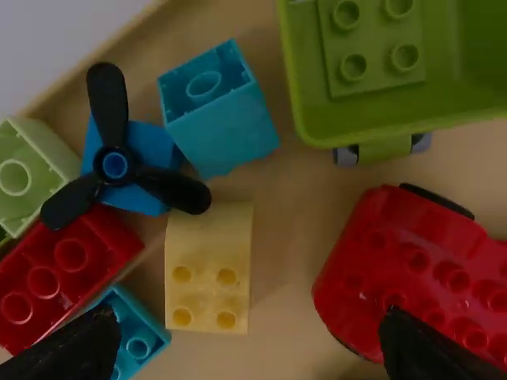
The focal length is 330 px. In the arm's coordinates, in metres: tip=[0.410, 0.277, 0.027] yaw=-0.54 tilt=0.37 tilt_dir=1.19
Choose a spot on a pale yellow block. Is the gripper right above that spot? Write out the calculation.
Pale yellow block: at (208, 268)
Spot straight below the gripper: (251, 293)
Gap right in the image ≈ -0.015 m
Gap up in the image ≈ 0.010 m
Image right, in the arm's axes = (cos(yaw), sin(yaw)) = (cos(-0.54), sin(-0.54)) = (0.858, -0.514)
Image up, in the arm's axes = (-sin(yaw), cos(yaw)) = (0.514, 0.858)
Move = gap right * image right + gap up * image up = -0.015 * (0.858, -0.514) + 0.010 * (0.514, 0.858) = (-0.008, 0.016) m
Goal = tip + move = (0.410, 0.277) + (-0.008, 0.016) = (0.402, 0.293) m
Length of the move = sqrt((-0.008)^2 + 0.016^2) = 0.018 m
Lined up (within 0.02 m)? 0.018 < 0.02, so yes
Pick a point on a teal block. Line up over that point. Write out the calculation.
Teal block: at (220, 113)
Spot straight below the gripper: (251, 293)
Gap right in the image ≈ -0.009 m
Gap up in the image ≈ 0.063 m
Image right, in the arm's axes = (cos(yaw), sin(yaw)) = (cos(-0.54), sin(-0.54)) = (0.858, -0.514)
Image up, in the arm's axes = (-sin(yaw), cos(yaw)) = (0.514, 0.858)
Move = gap right * image right + gap up * image up = -0.009 * (0.858, -0.514) + 0.063 * (0.514, 0.858) = (0.025, 0.059) m
Goal = tip + move = (0.410, 0.277) + (0.025, 0.059) = (0.435, 0.336) m
Length of the move = sqrt(0.025^2 + 0.059^2) = 0.064 m
Lined up already (within 0.02 m)? 0.064 >= 0.02, so no
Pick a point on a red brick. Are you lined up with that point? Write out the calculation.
Red brick: at (49, 281)
Spot straight below the gripper: (251, 293)
Gap right in the image ≈ -0.078 m
Gap up in the image ≈ 0.003 m
Image right, in the arm's axes = (cos(yaw), sin(yaw)) = (cos(-0.54), sin(-0.54)) = (0.858, -0.514)
Image up, in the arm's axes = (-sin(yaw), cos(yaw)) = (0.514, 0.858)
Move = gap right * image right + gap up * image up = -0.078 * (0.858, -0.514) + 0.003 * (0.514, 0.858) = (-0.065, 0.043) m
Goal = tip + move = (0.410, 0.277) + (-0.065, 0.043) = (0.345, 0.320) m
Length of the move = sqrt((-0.065)^2 + 0.043^2) = 0.078 m
Lined up (within 0.02 m)? 0.078 >= 0.02, so no
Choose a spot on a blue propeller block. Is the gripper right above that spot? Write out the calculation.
Blue propeller block: at (115, 164)
Spot straight below the gripper: (251, 293)
Gap right in the image ≈ -0.046 m
Gap up in the image ≈ 0.047 m
Image right, in the arm's axes = (cos(yaw), sin(yaw)) = (cos(-0.54), sin(-0.54)) = (0.858, -0.514)
Image up, in the arm's axes = (-sin(yaw), cos(yaw)) = (0.514, 0.858)
Move = gap right * image right + gap up * image up = -0.046 * (0.858, -0.514) + 0.047 * (0.514, 0.858) = (-0.015, 0.064) m
Goal = tip + move = (0.410, 0.277) + (-0.015, 0.064) = (0.395, 0.341) m
Length of the move = sqrt((-0.015)^2 + 0.064^2) = 0.066 m
Lined up (within 0.02 m)? 0.066 >= 0.02, so no
